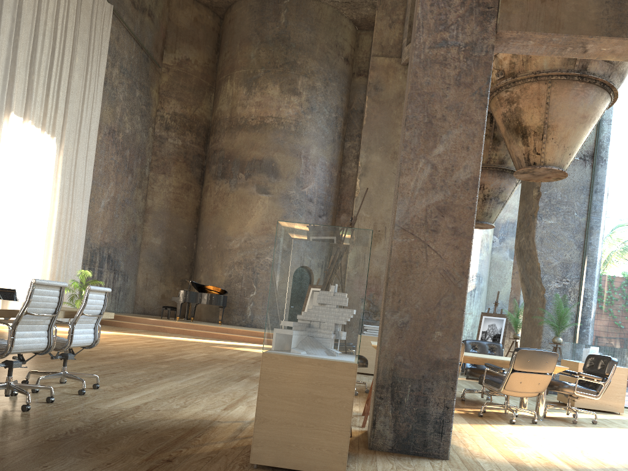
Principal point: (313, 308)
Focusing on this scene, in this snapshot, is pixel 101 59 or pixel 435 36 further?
pixel 101 59

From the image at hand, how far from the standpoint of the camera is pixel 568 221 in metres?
10.3

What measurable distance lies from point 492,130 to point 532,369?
786 centimetres

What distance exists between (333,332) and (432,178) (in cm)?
2772

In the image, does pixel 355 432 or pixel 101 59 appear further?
pixel 101 59

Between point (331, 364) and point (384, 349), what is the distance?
0.99 m

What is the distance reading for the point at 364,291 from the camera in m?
58.6

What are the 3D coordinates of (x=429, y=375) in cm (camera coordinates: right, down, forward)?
(89, 52, 414)

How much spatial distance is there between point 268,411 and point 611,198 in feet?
49.8

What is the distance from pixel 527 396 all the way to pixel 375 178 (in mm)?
6212

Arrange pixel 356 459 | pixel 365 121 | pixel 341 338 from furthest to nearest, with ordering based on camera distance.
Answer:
pixel 341 338 → pixel 365 121 → pixel 356 459

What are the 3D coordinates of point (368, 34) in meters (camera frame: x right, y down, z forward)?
(1.99, -10.02, 19.73)

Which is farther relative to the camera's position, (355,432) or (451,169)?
(355,432)

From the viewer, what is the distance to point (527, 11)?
4.13 meters

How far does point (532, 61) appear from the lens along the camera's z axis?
7.96 metres

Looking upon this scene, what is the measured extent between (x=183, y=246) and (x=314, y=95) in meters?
6.97

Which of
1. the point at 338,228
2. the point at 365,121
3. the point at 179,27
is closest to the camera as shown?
the point at 365,121

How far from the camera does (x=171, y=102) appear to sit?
739 inches

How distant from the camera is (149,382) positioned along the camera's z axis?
617 centimetres

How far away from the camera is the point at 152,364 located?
25.8 feet

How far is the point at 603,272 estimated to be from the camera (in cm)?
2899

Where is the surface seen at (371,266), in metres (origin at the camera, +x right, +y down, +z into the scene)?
(1.20, -0.87, 11.13)

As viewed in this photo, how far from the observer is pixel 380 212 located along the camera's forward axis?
1114cm
